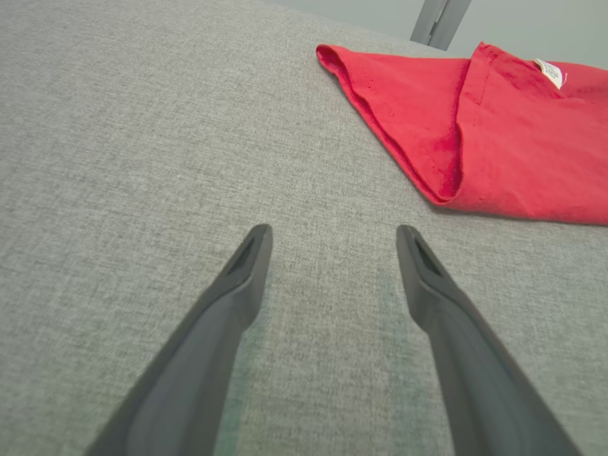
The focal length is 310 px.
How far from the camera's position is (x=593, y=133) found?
0.198 meters

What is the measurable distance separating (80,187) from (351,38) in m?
0.233

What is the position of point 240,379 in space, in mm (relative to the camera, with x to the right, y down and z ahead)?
(-19, 46, 96)

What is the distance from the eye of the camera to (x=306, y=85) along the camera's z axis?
0.188 meters

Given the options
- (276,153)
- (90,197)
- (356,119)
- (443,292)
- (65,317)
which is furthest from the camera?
(356,119)

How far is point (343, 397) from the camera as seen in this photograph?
97 mm

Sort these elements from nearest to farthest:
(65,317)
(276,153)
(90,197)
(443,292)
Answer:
(443,292) → (65,317) → (90,197) → (276,153)

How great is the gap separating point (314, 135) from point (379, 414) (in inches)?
4.99

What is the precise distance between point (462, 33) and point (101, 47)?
1.939 feet

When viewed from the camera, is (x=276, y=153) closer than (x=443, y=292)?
No

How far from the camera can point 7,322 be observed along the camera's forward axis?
0.314 feet

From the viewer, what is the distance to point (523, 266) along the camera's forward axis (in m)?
0.132

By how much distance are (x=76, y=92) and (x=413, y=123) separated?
0.593 feet

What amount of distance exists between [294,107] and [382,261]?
0.102 m

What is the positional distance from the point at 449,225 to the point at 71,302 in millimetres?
149

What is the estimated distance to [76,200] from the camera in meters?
0.120

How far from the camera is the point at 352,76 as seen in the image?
0.188 meters

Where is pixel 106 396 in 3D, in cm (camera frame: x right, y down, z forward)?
(-5.5, 4.7, 9.0)

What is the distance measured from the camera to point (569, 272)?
0.134 meters

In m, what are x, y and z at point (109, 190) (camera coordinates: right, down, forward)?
(-0.076, -0.015, 0.124)

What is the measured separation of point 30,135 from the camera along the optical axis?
0.135m

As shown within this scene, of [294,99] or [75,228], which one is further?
[294,99]
